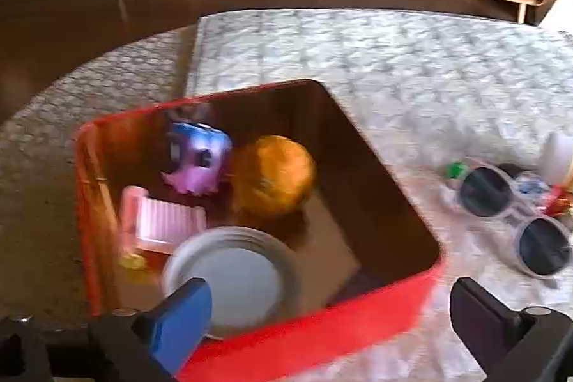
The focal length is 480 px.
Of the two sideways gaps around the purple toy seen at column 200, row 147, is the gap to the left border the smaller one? yes
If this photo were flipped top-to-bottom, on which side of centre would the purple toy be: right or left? left
